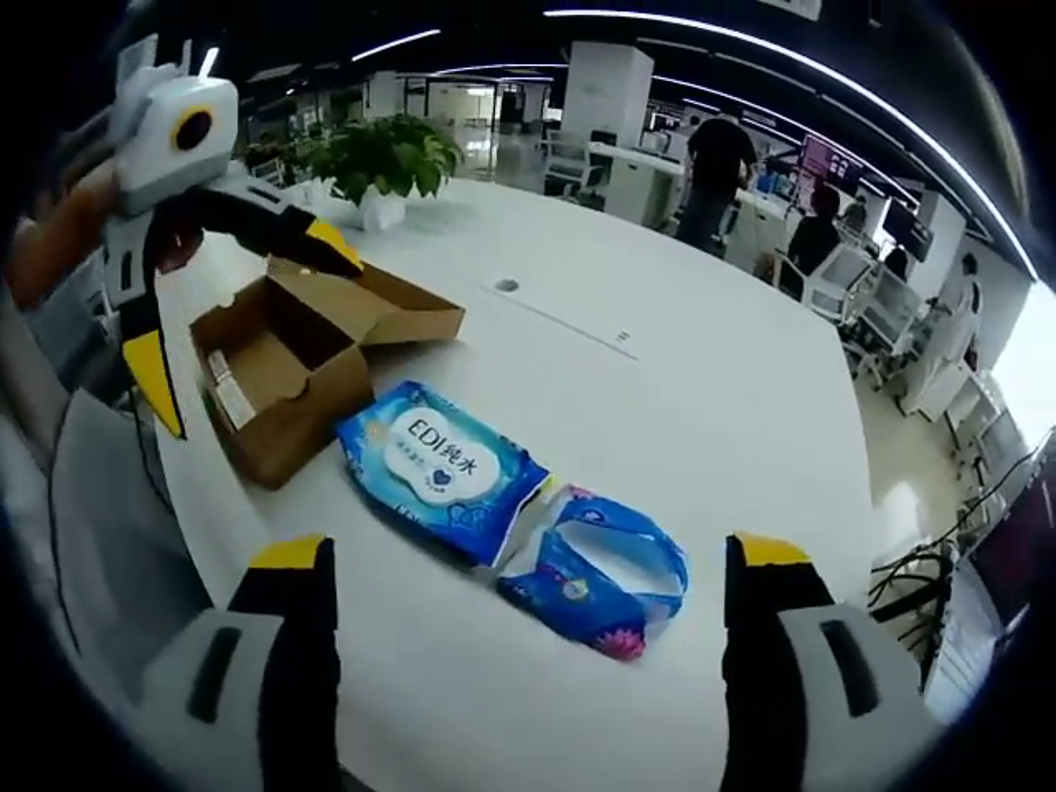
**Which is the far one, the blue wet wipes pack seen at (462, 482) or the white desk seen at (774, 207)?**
white desk

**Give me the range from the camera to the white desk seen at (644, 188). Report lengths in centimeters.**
257.6

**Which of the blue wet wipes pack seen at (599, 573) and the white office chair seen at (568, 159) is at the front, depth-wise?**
blue wet wipes pack

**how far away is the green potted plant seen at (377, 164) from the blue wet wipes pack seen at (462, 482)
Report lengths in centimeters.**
70.3

